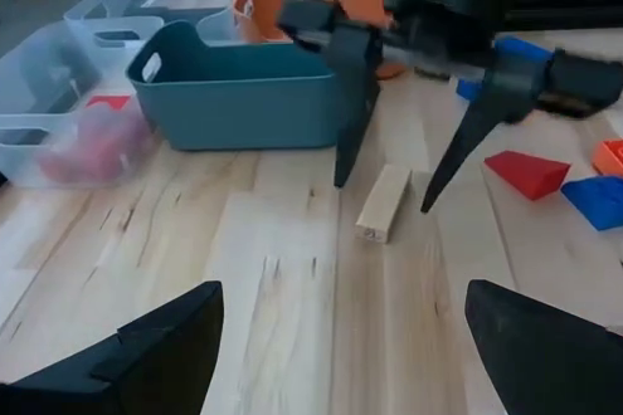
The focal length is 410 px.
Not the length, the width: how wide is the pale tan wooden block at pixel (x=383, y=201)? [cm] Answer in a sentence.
Width-wise, the pale tan wooden block at pixel (x=383, y=201) comes in at 2.4 centimetres.
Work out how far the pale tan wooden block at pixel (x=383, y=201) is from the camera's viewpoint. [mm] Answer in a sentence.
In camera coordinates, the pale tan wooden block at pixel (x=383, y=201) has a depth of 328 millimetres.
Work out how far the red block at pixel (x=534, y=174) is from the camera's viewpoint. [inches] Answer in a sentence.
From the lens, the red block at pixel (x=534, y=174) is about 12.8 inches away.
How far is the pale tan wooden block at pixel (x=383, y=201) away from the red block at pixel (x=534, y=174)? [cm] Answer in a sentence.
In the real scene, the pale tan wooden block at pixel (x=383, y=201) and the red block at pixel (x=534, y=174) are separated by 12.4 centimetres, point to point.
